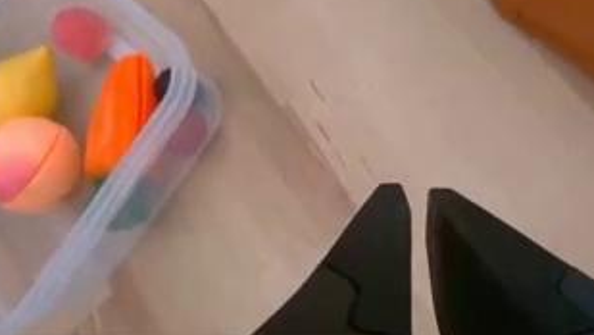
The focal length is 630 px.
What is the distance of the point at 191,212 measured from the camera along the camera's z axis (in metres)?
0.344

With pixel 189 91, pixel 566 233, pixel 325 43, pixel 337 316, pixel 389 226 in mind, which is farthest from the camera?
pixel 325 43

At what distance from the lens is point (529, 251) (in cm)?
7.9

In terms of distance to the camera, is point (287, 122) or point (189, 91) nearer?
point (189, 91)

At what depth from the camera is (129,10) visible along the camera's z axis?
0.960 feet

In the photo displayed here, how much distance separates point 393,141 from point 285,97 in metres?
0.065

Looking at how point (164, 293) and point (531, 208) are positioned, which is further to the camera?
point (164, 293)

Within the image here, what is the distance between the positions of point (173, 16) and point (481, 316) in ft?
1.071

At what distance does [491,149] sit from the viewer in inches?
10.96

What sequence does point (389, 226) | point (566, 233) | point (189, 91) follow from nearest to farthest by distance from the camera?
point (389, 226) < point (566, 233) < point (189, 91)

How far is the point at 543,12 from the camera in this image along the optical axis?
0.264 metres

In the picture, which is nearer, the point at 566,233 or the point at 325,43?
the point at 566,233

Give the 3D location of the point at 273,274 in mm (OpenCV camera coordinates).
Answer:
(-10, 52, 318)

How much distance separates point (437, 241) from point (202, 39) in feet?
0.935

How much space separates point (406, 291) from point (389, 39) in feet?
0.823

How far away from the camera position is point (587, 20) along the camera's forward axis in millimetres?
256

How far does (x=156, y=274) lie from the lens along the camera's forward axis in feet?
1.144

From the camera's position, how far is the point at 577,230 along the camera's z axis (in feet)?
0.848

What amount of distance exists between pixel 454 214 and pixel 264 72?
0.831 feet

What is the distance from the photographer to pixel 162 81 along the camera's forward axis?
338mm

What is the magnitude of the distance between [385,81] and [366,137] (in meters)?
0.029

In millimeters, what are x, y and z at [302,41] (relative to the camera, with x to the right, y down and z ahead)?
(4, -67, 328)

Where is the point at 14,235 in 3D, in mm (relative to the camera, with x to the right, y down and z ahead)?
(-171, 40, 399)
